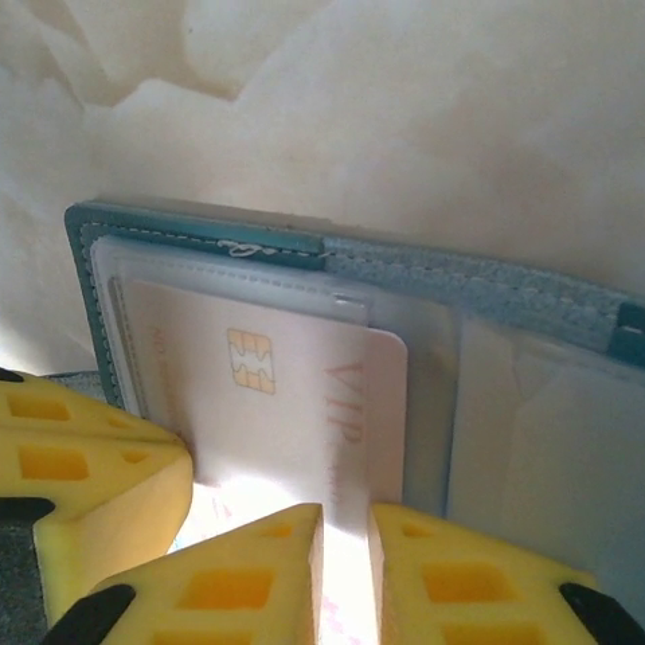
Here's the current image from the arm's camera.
displacement to the pale card at x=298, y=397, fingertip origin, gripper axes
[A] left by 0.8 centimeters / down by 2.3 centimeters / forward by 0.6 centimeters [B] left by 0.8 centimeters / up by 2.3 centimeters / forward by 0.6 centimeters
B
